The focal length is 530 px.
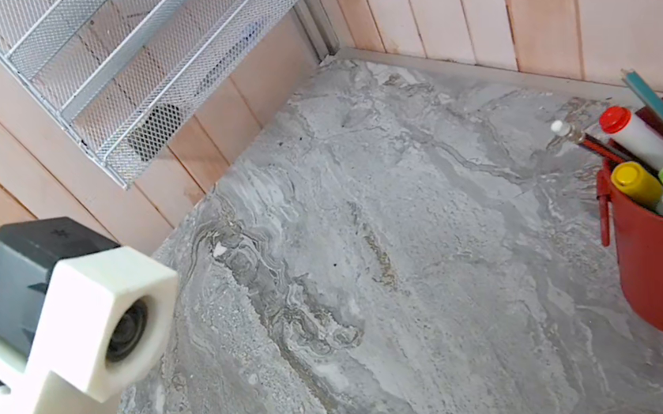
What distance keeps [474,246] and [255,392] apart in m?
0.232

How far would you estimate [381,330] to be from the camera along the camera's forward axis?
0.479 m

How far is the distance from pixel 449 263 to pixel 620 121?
186mm

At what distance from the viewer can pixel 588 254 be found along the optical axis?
0.453 meters

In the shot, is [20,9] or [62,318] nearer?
[62,318]

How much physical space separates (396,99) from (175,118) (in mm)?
262

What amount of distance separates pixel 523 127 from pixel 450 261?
0.486ft

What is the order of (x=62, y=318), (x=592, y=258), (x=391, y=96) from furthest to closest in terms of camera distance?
(x=391, y=96) → (x=592, y=258) → (x=62, y=318)

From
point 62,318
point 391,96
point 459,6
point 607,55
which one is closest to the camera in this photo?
point 62,318

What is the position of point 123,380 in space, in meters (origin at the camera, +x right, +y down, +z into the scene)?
(-0.056, 0.043, 0.131)

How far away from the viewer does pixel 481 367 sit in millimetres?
429

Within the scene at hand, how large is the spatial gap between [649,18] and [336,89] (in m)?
0.335

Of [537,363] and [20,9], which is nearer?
[537,363]

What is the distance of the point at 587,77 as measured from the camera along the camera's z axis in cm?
58.2

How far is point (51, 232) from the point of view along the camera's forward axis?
13.7 cm

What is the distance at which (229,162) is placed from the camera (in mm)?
742

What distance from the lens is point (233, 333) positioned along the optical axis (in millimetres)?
545

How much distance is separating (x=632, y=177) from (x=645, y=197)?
1.7 cm

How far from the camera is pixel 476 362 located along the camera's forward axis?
1.418 feet

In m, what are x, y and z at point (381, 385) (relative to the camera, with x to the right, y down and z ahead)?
(0.036, 0.138, 0.447)

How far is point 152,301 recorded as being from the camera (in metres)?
0.135

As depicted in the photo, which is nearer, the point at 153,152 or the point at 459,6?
the point at 153,152

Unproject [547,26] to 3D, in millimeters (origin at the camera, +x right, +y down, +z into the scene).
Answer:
(195, -158, 573)
